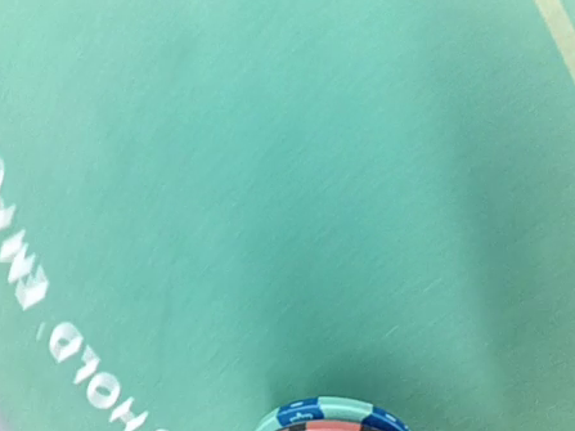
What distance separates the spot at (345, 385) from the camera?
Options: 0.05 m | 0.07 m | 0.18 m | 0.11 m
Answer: 0.11 m
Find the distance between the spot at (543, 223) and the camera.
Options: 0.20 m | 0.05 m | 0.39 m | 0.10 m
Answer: 0.10 m
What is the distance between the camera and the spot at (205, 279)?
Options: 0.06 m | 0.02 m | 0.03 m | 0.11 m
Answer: 0.11 m
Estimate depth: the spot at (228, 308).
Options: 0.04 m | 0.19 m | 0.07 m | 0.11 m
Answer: 0.11 m
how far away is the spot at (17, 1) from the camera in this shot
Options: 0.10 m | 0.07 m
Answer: 0.10 m
